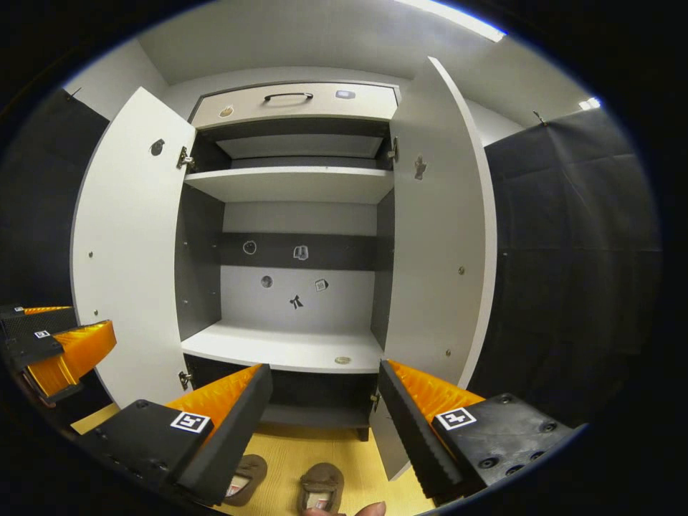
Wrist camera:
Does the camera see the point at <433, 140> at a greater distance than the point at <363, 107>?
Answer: No.
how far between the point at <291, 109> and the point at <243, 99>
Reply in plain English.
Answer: A string stretched from the point at <291, 109> to the point at <243, 99> would measure 5.4 in.
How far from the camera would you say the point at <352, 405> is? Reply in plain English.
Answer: The z-distance from the camera to the point at <352, 405> is 19.8 in.
